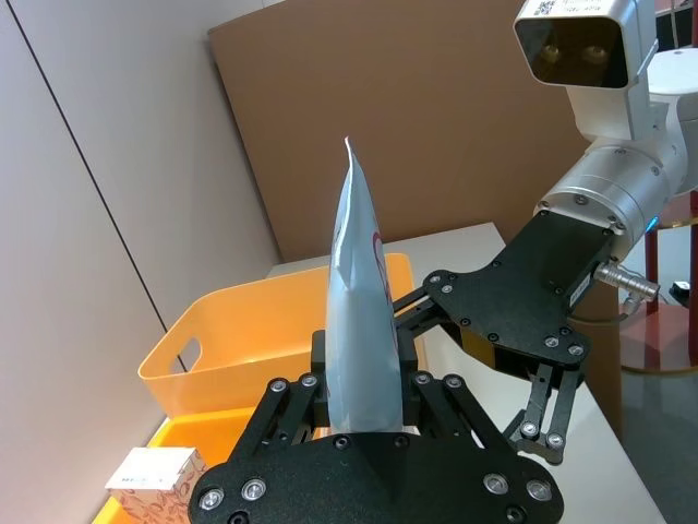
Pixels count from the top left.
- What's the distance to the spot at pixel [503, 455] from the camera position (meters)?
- 0.13 meters
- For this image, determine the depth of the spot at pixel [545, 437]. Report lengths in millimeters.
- 174 millimeters
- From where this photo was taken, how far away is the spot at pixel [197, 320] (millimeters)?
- 571 millimeters
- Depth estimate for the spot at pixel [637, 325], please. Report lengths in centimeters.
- 152 centimeters
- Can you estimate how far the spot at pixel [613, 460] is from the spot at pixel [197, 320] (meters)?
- 0.48 meters
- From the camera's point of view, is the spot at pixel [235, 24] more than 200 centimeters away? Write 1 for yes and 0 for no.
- 0
